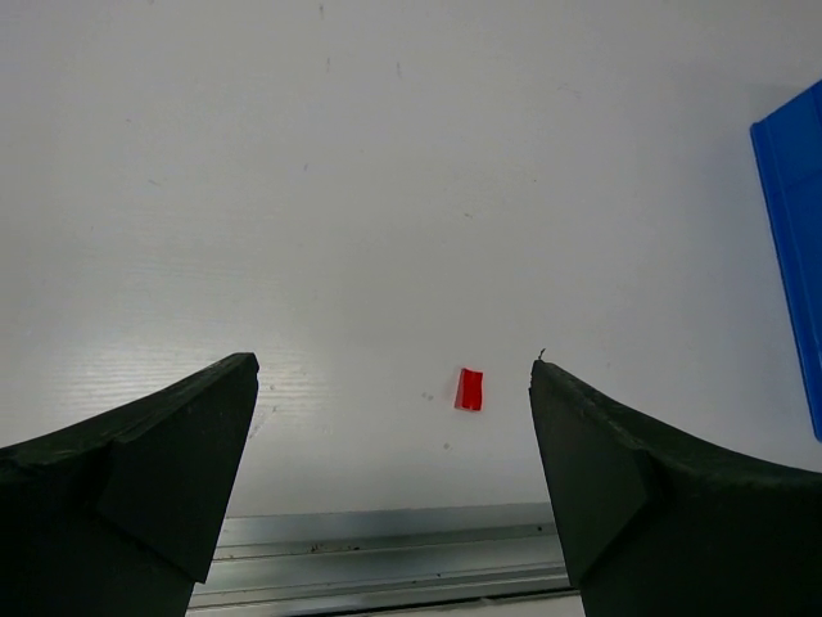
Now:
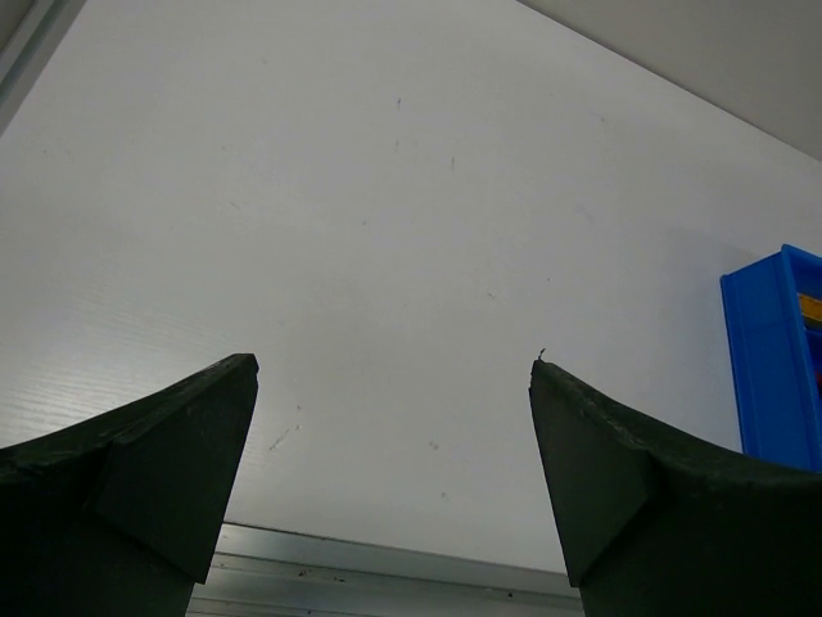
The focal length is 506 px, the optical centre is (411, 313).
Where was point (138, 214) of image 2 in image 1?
[58, 220]
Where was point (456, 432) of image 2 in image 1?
[452, 376]
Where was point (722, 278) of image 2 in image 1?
[752, 127]
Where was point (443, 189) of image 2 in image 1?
[394, 104]
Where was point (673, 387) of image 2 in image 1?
[701, 271]
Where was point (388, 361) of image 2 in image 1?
[363, 316]
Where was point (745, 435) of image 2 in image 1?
[794, 307]
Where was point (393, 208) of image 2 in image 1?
[339, 142]
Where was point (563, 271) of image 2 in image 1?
[552, 167]
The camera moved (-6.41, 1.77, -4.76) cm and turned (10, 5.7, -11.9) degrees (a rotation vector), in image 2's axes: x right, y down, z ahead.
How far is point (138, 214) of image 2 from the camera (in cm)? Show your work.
Same point in image 1: (58, 220)
Lens distortion: small
Corrected for the turn = (58, 220) rotated by (-10, -5.7, 11.9) degrees = (10, 226)
Disparity in x = 10 - 138 = -128 px
Pixels from centre = 10 - 411 = -401 px
Depth = (focal length * move right - pixels from centre * move ahead) / disparity = (506 * (-6.41) - (-401) * (-4.76)) / (-128) = (-3243.46 - 1908.76) / (-128) = -5152.22 / (-128) = 40.3 cm
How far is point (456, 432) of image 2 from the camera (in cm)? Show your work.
Same point in image 1: (452, 376)
Lens distortion: small
Corrected for the turn = (452, 376) rotated by (-10, -5.7, 11.9) degrees = (379, 470)
Disparity in x = 379 - 456 = -77 px
Pixels from centre = 379 - 411 = -32 px
Depth = (focal length * move right - pixels from centre * move ahead) / disparity = (506 * (-6.41) - (-32) * (-4.76)) / (-77) = (-3243.46 - 152.32) / (-77) = -3395.78 / (-77) = 44.1 cm
